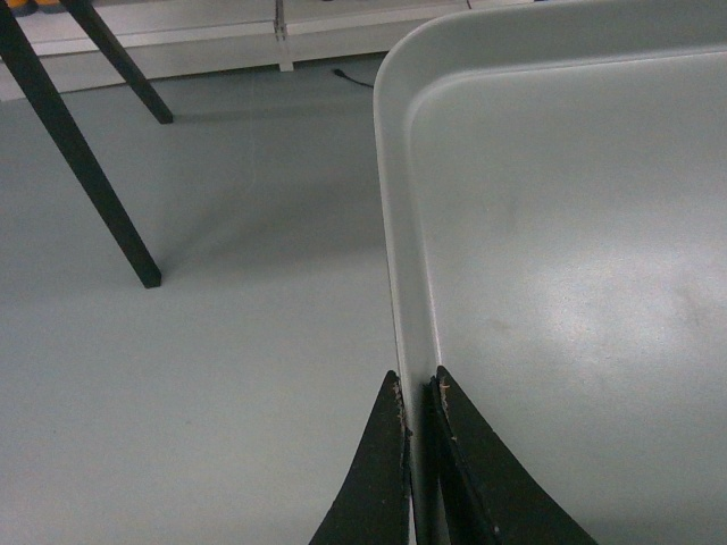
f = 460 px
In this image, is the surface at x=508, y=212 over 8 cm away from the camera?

yes

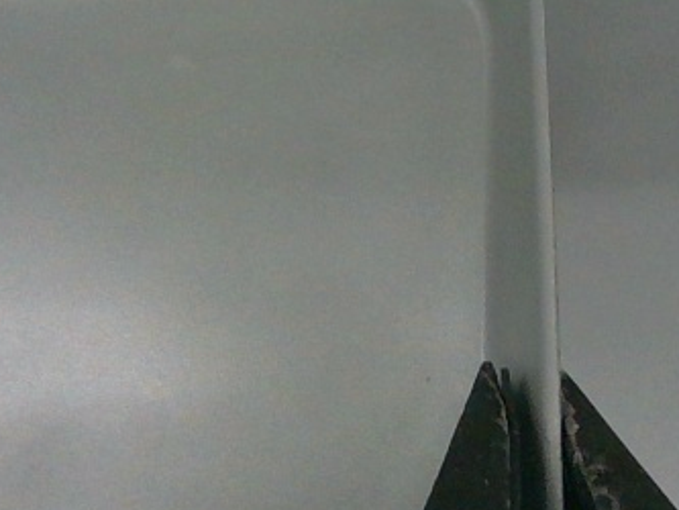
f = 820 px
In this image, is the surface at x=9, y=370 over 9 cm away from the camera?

yes

